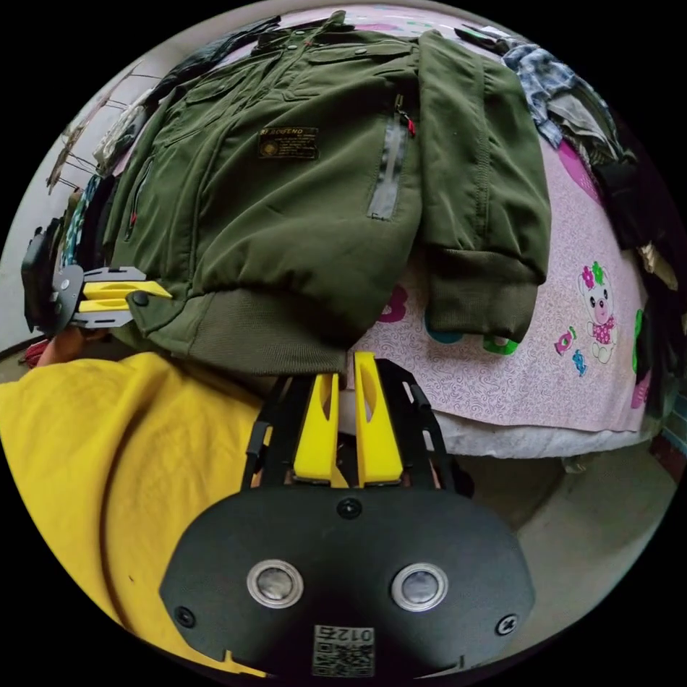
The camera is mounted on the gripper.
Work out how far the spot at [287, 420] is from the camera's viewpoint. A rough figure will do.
74 mm

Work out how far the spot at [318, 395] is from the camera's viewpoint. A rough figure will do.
86 mm

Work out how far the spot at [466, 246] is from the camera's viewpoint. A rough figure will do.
120 mm

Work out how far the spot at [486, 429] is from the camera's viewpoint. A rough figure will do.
169 mm

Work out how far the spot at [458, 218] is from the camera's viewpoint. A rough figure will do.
119 mm

